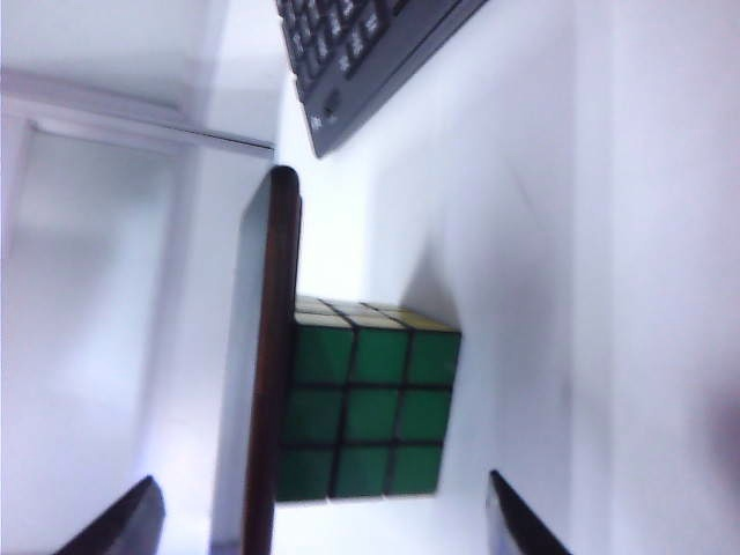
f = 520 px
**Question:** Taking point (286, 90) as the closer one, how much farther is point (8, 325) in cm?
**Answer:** around 9.9cm

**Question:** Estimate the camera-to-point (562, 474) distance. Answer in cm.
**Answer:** around 13.6cm

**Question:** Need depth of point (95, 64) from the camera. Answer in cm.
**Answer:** around 61.4cm

